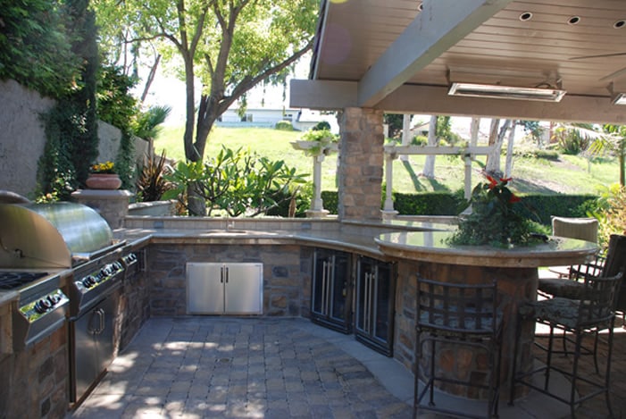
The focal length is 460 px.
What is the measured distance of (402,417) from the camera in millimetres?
3051

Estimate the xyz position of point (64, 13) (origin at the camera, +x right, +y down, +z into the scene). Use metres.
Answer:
(-3.79, -2.99, 6.95)

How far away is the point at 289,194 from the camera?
11.3 meters

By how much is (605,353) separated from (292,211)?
25.1 feet

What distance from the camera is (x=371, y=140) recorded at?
234 inches

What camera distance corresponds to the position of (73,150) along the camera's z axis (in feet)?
23.0

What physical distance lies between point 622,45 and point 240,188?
5138 mm

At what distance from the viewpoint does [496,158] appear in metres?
19.5

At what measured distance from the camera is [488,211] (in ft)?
10.6

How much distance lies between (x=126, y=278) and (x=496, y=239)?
3126mm

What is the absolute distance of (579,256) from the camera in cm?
301

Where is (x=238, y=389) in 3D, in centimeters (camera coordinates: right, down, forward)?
(-56, 137, 347)

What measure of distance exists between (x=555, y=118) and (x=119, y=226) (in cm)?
618

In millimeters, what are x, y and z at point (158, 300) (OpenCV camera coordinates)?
(-1796, 1059, 5289)

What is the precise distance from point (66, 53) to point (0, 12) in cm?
137

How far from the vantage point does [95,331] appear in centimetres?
326

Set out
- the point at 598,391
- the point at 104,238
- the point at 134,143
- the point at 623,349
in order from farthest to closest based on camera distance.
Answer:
the point at 134,143, the point at 623,349, the point at 104,238, the point at 598,391

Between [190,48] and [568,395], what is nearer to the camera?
[568,395]

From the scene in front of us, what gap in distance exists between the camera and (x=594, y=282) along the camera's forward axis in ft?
9.34

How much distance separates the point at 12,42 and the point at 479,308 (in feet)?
19.5

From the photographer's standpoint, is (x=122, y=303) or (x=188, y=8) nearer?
(x=122, y=303)

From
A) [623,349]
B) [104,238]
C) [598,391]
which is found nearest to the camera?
[598,391]

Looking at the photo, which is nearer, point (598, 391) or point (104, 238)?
point (598, 391)
